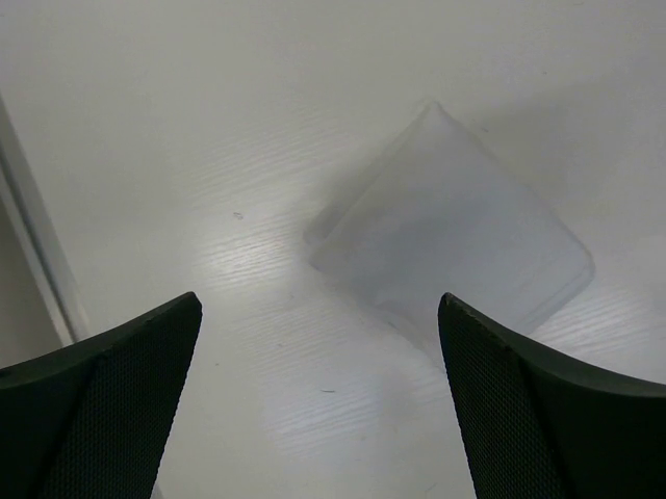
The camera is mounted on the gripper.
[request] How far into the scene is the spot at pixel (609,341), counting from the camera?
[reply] Roughly 34.7 cm
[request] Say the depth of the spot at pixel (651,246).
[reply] Roughly 33.6 cm
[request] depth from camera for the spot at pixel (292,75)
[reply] Roughly 32.8 cm
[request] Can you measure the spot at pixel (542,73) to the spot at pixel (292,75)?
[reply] Roughly 20.1 cm
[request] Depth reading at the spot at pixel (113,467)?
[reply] Roughly 9.1 cm
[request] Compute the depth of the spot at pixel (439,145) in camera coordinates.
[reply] Roughly 33.2 cm
